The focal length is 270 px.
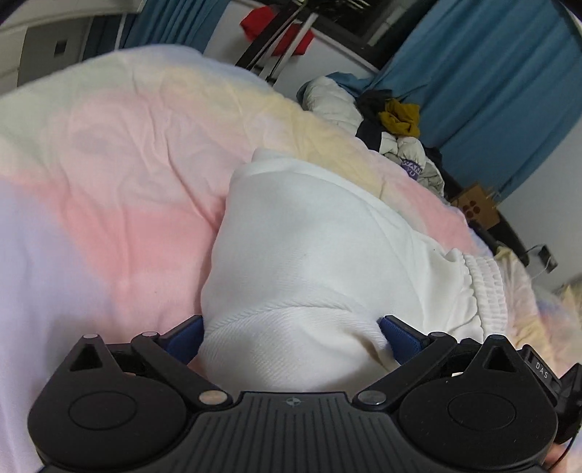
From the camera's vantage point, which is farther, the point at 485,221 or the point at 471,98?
the point at 485,221

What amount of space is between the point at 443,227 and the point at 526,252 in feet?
4.675

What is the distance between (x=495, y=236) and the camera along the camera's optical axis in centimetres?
155.6

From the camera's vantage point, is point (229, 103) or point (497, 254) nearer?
point (229, 103)

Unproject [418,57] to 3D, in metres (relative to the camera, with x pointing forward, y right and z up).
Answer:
(1.132, 0.707, 1.113)

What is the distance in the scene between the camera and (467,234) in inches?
26.84

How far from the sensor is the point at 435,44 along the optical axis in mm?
1059

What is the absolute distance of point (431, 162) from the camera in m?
1.249

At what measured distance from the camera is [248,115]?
16.99 inches

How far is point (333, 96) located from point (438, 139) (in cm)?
87.4

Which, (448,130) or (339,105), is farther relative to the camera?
(448,130)

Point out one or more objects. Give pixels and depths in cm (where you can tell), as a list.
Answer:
- pastel bed cover (108,174)
- red cloth (296,40): 101.9 cm

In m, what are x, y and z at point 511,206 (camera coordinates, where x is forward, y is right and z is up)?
(1.678, 1.772, 0.382)

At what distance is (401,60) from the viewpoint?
3.700 ft

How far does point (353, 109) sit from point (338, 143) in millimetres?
787

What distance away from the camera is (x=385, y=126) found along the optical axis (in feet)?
3.853

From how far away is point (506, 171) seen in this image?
161.9 centimetres

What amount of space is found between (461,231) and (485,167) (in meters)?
1.497
